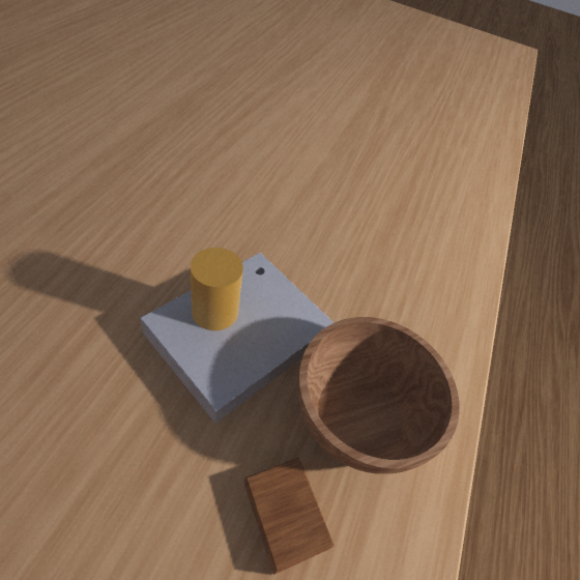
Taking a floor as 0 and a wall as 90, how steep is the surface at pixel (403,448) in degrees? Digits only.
59
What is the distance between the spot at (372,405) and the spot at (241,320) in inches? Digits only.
4.3
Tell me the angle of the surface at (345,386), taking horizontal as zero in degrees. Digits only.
0
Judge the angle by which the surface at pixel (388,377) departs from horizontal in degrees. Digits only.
56
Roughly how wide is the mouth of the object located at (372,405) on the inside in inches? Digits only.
3.5
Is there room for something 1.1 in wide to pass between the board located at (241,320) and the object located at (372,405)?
no
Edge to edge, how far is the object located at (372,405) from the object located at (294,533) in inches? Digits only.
0.6
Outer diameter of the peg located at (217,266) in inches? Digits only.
1.3
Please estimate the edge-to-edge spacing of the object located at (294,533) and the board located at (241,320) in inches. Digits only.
1.6
